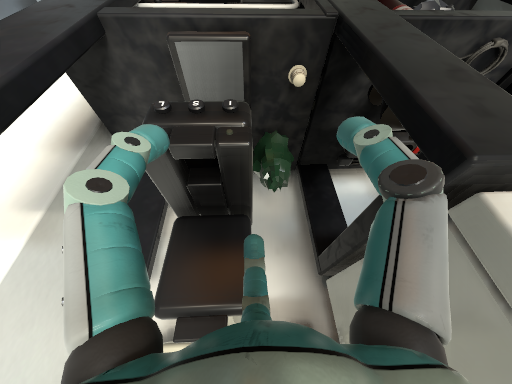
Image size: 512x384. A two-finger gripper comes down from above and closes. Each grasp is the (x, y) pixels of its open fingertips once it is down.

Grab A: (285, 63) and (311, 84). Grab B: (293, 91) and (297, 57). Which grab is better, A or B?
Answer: B

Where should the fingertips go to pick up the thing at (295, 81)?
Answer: [[288, 87], [309, 61]]

